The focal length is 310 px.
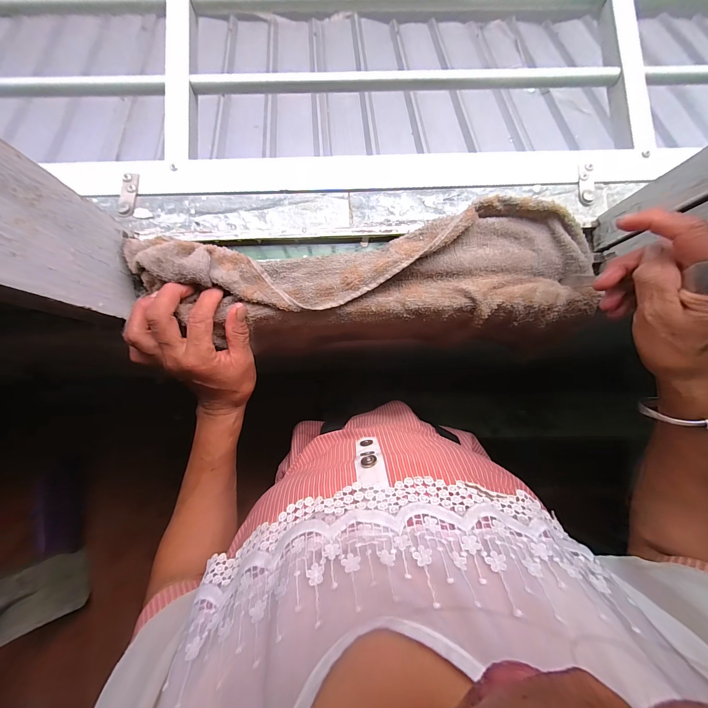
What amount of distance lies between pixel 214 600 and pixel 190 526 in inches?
5.35

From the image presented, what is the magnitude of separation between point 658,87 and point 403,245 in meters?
0.377

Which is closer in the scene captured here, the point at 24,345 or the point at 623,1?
the point at 623,1

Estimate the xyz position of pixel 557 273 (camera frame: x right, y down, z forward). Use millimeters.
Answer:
(221, -87, 334)

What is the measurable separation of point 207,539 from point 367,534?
0.220 meters

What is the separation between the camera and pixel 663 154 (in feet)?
1.161

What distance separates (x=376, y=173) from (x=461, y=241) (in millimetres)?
195

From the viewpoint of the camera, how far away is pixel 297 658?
0.166 metres

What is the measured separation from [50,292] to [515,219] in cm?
42.7

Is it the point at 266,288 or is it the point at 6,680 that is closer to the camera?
the point at 266,288

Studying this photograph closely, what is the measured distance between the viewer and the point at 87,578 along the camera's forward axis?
119.0cm

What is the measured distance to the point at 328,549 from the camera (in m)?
0.207

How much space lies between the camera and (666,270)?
0.763 feet

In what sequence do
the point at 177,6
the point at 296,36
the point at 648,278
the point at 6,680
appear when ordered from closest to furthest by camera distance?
the point at 648,278
the point at 177,6
the point at 6,680
the point at 296,36

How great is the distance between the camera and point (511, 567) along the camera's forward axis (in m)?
0.188

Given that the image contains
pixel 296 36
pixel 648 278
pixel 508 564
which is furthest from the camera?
pixel 296 36

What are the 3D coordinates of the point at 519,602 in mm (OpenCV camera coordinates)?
(92, 139, 172)

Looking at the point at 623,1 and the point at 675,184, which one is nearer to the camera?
the point at 675,184

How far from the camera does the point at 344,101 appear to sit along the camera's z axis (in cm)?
137.8

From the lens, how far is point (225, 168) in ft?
1.244

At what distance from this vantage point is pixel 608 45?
1.279 ft

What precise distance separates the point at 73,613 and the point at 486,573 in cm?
170.3

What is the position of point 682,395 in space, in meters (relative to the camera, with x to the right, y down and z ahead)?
(0.255, 0.032, 0.240)
